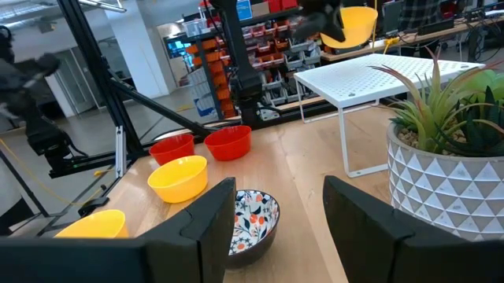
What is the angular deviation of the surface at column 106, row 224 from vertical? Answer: 25°
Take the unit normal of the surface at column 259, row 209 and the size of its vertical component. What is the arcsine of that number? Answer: 34°
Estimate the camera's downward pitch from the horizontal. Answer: 22°
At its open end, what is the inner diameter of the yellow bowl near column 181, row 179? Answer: 111 mm
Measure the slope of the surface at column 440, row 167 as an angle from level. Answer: 88°
